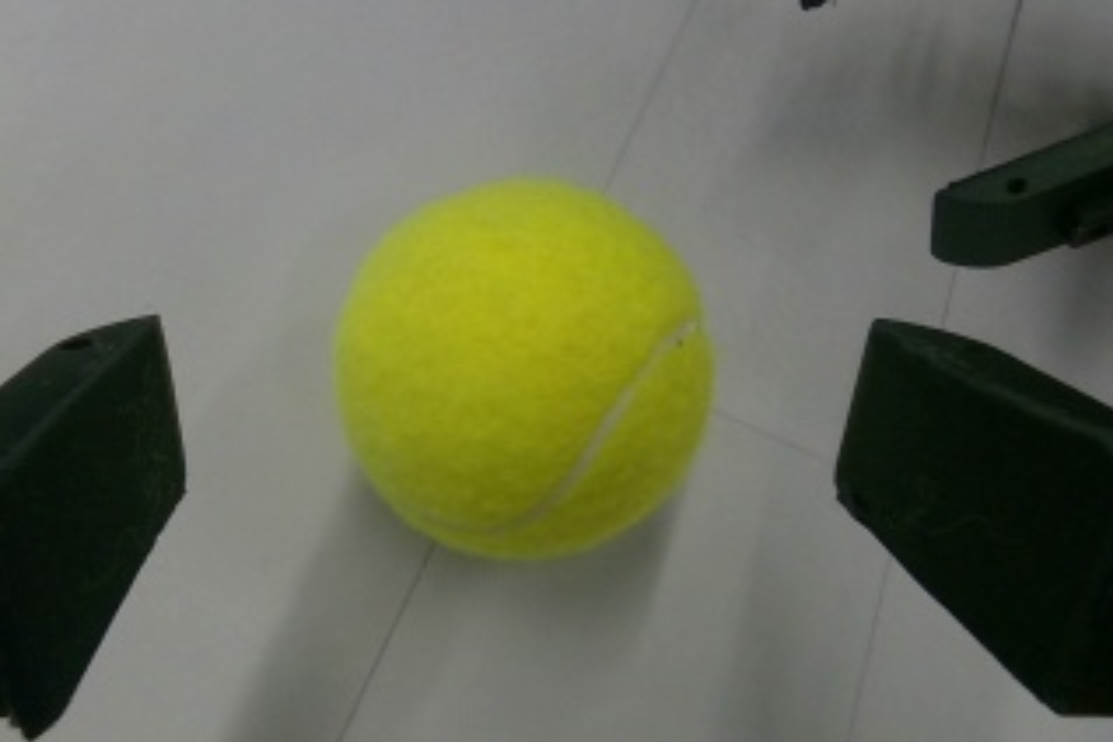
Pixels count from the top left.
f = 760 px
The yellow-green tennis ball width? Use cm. 6.0
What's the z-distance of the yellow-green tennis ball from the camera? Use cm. 10.8
